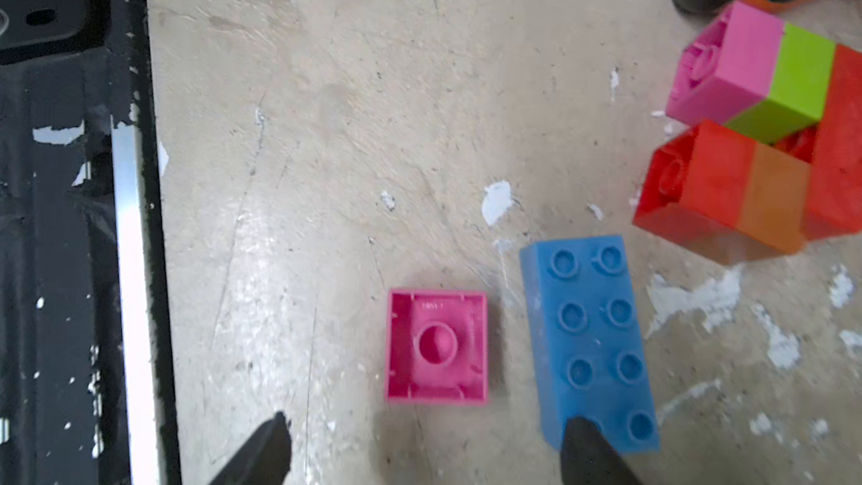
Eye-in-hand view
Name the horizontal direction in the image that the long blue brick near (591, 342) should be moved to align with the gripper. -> left
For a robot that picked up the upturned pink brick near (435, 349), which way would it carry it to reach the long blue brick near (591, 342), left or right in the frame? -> right
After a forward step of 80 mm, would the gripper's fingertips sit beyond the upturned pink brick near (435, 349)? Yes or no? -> Yes.
